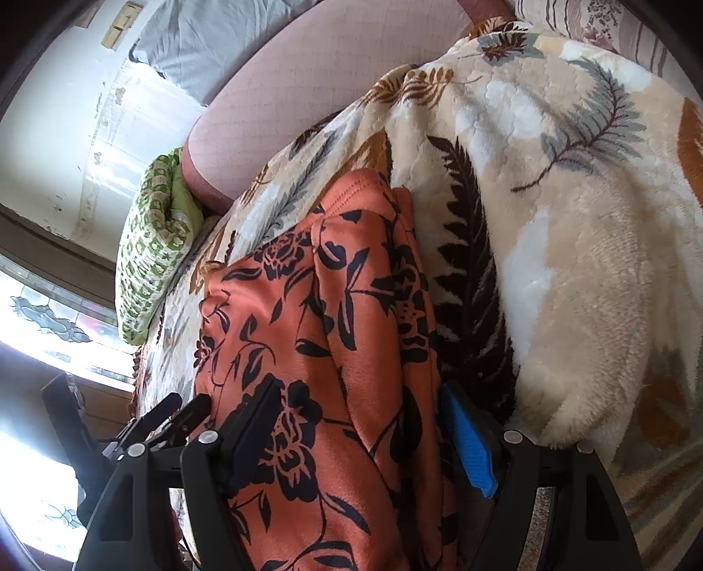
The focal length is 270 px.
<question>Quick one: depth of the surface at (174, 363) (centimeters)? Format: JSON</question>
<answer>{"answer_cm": 41.7}</answer>
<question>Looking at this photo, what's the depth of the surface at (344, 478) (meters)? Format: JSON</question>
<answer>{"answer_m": 0.087}</answer>
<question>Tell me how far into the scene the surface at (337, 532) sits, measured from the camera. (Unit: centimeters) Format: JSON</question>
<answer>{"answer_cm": 7.9}</answer>
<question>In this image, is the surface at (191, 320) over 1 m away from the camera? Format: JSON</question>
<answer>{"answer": false}</answer>
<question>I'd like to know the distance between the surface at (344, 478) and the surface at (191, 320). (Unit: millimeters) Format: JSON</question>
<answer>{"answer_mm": 442}</answer>
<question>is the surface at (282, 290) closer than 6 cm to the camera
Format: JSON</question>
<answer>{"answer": false}</answer>
